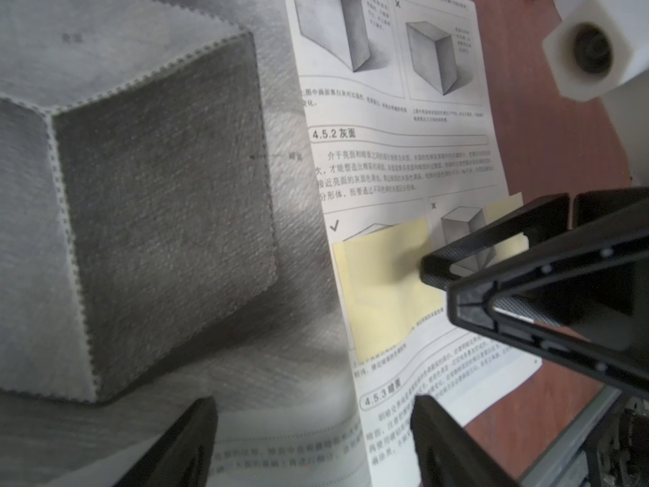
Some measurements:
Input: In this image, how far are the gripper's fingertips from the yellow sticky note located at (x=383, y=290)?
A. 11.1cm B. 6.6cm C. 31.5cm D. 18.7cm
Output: B
